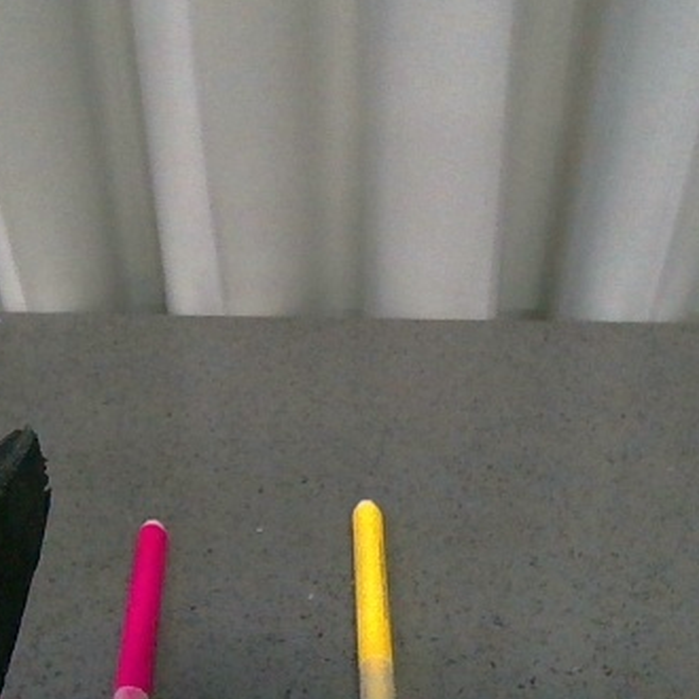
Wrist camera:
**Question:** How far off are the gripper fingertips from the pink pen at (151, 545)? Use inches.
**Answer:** 14.9

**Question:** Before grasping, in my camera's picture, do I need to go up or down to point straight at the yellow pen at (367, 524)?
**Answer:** down

